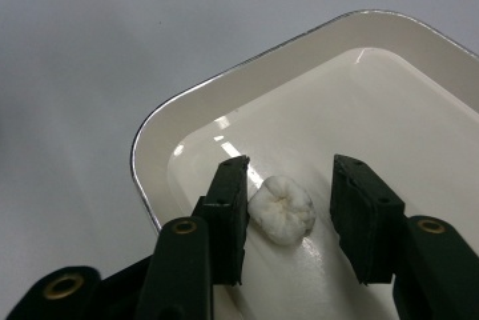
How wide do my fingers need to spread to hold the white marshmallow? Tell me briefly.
Measured across, the white marshmallow comes to 19 millimetres.
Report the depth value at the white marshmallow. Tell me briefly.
From the viewpoint of this photo, the white marshmallow is 100 millimetres away.
